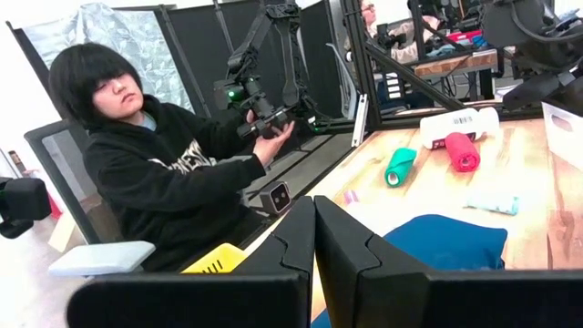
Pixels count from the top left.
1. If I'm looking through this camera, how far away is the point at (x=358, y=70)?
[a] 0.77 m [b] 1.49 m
a
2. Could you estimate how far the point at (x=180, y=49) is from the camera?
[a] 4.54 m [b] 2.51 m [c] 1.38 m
b
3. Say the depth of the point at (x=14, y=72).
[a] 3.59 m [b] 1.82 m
b
